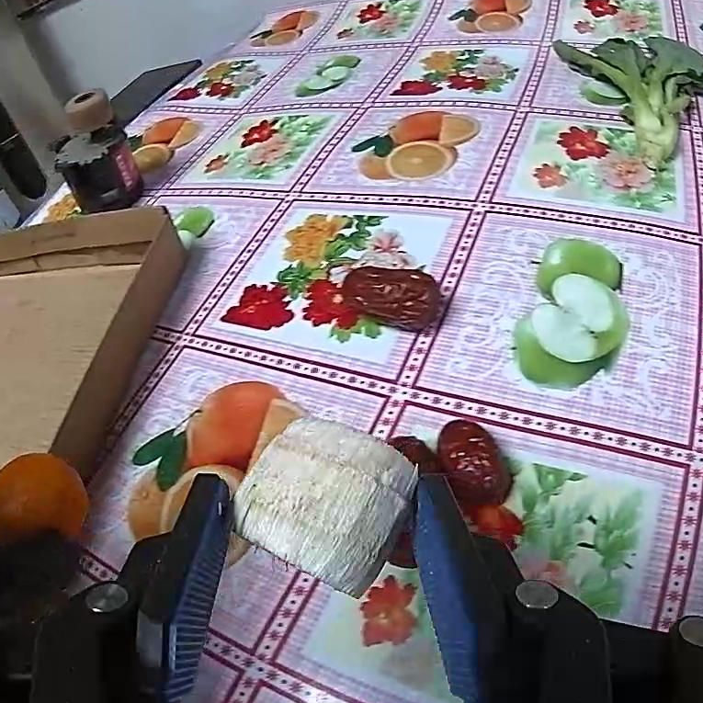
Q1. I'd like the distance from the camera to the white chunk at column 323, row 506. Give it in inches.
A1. About 4.1 inches from the camera.

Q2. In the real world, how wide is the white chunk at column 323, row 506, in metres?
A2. roughly 0.033 metres

